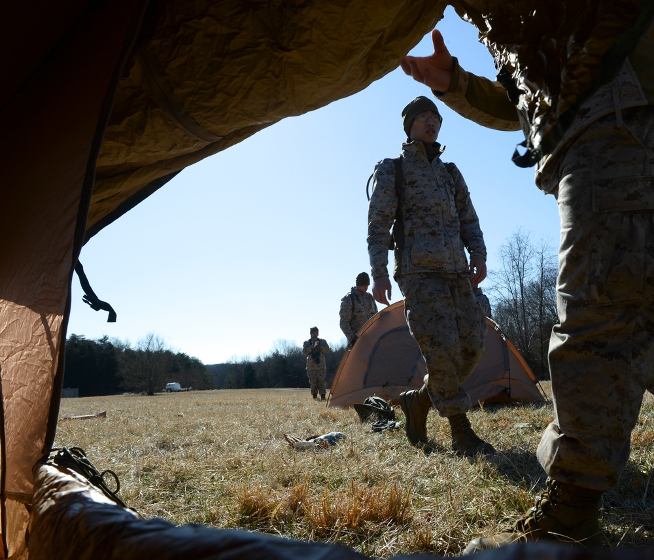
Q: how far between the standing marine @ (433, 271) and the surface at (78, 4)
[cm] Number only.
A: 188.4
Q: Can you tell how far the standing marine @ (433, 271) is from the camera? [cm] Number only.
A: 312.7
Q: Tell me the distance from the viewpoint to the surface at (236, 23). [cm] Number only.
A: 182.0
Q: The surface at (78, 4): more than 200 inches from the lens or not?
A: No
